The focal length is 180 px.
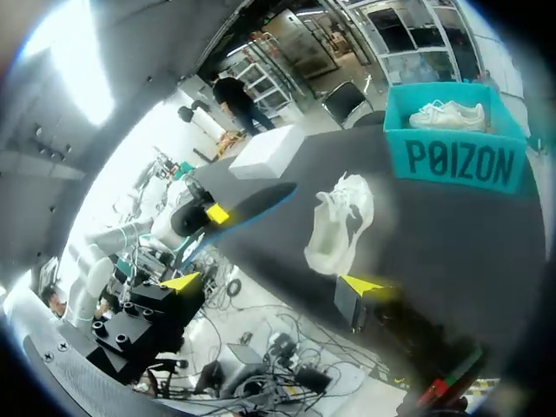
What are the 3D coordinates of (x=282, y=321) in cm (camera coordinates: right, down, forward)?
(7.6, 77.4, 110.9)

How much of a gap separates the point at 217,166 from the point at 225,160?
0.12m

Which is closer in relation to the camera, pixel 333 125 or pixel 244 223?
pixel 244 223

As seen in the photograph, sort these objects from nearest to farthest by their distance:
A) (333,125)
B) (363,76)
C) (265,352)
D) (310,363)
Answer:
(310,363)
(265,352)
(333,125)
(363,76)

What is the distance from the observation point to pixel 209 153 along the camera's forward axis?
4.86 m

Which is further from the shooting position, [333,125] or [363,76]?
[363,76]

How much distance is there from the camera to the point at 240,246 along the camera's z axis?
0.70m

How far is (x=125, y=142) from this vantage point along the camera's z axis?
312.0 centimetres

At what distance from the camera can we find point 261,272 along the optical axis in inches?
21.64

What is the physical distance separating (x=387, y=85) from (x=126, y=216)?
4044mm

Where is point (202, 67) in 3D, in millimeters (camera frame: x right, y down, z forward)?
(-2064, -4287, 3950)

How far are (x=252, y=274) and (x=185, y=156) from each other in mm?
4751

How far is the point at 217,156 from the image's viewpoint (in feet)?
16.54

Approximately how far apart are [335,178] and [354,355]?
923 millimetres

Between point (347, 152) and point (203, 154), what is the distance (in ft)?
16.01

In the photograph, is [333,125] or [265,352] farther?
[333,125]

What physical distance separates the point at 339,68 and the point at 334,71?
29.8 cm

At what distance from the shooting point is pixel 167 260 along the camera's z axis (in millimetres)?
2287

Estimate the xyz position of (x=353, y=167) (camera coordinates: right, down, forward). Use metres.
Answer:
(0.270, -0.145, 0.557)

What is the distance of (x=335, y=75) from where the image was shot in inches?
147.11

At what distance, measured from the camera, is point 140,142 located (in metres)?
3.43

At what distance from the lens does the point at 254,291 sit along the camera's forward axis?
152.0 centimetres

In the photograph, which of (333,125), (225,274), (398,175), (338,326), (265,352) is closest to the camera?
(338,326)
